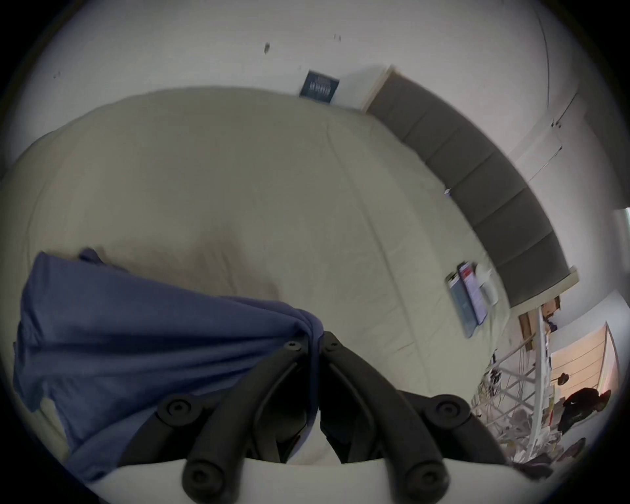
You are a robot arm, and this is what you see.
Which is nearest the camera out of the spot at (364, 191) and the spot at (381, 354)? Reply in plain English. Should be the spot at (381, 354).
I need to know: is the spot at (397, 259) nearer the camera than the spot at (383, 357) is? (Y/N) N
Nearer to camera: the spot at (394, 177), or the spot at (284, 214)? Reply in plain English. I'd say the spot at (284, 214).
Tell me the distance from the viewpoint to the spot at (291, 324). Reply in plain English. I'd say 107 millimetres.
how far away is the spot at (291, 324) from the spot at (381, 354)
Reply in plain English. It's about 108 millimetres.
how far is it the spot at (383, 357) to the spot at (394, 177)
Reply in plain English. Estimated: 323 millimetres.
If I drew a straight line from the spot at (397, 259) to the spot at (364, 191), how long would it be? Reply in plain English. About 113 millimetres apart.
